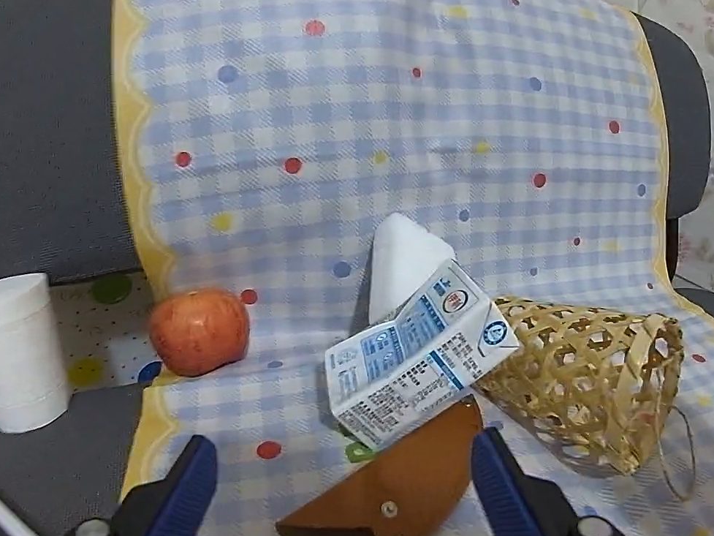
What size is the crumpled milk carton along its longest edge?
(A) 3 cm
(B) 11 cm
(C) 5 cm
B
Which has the lower depth value, the paper roll or the apple?
(A) the apple
(B) the paper roll
B
which one closer to camera, the brown leather sheath or the checked cloth?
(A) the brown leather sheath
(B) the checked cloth
A
